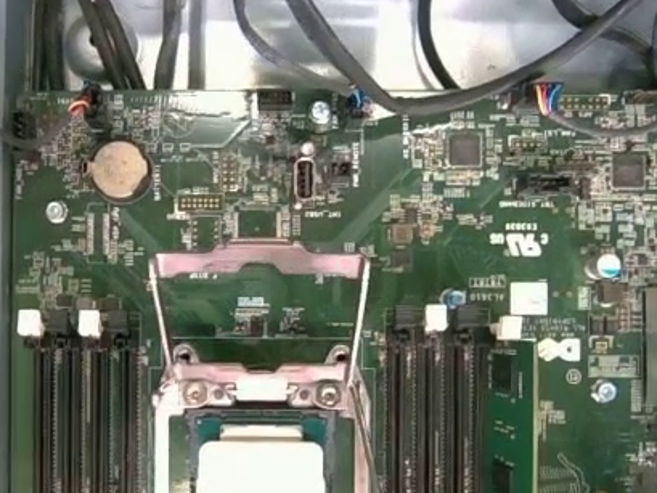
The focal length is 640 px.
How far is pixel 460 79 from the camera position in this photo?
0.253 metres

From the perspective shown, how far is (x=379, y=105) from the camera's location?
217mm

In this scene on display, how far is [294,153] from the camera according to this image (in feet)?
0.760

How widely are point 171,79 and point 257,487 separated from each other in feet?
0.507

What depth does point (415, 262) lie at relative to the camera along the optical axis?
231 millimetres

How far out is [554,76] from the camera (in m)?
0.253

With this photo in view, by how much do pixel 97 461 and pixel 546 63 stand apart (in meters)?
0.207

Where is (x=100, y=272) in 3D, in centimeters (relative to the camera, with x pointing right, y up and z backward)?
(-8.1, -0.9, -22.1)

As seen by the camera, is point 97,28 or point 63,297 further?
point 97,28

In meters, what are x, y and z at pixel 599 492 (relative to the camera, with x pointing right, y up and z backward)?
(0.092, -0.084, -0.220)

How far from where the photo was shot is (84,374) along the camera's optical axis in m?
0.214

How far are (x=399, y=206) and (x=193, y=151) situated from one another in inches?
2.99

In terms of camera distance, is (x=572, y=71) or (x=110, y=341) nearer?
(x=110, y=341)

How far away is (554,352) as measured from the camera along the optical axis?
23.2cm

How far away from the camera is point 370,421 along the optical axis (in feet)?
0.728

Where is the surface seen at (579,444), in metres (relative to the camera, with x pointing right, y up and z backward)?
(0.088, -0.070, -0.229)

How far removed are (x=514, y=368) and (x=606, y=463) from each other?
59 millimetres

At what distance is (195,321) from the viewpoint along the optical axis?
0.222 m

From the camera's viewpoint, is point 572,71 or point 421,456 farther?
point 572,71

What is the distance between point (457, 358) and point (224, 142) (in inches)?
4.40

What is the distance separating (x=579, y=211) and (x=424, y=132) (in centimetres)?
6.1
